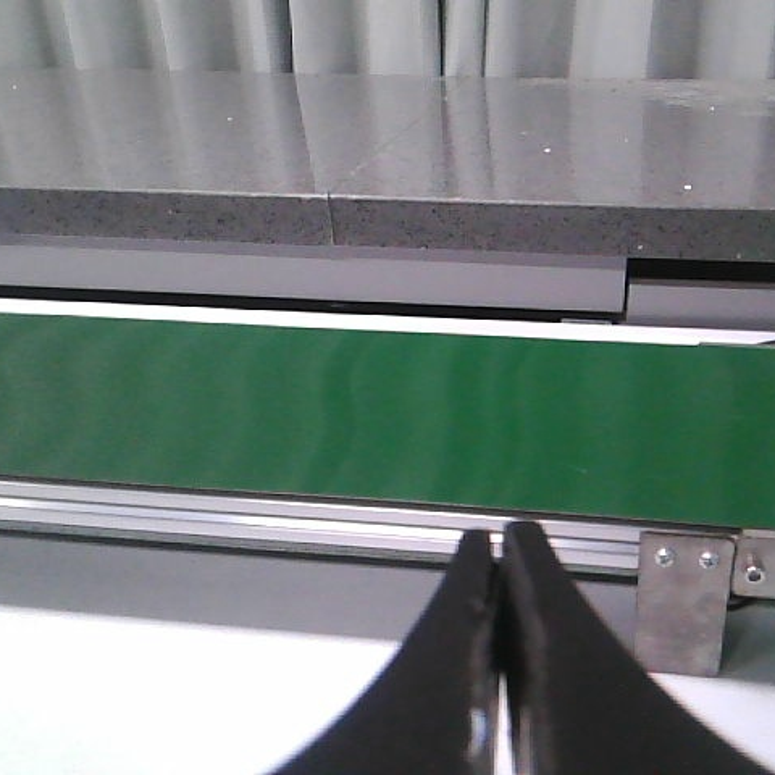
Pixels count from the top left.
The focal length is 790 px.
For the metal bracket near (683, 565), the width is 3.3 cm.
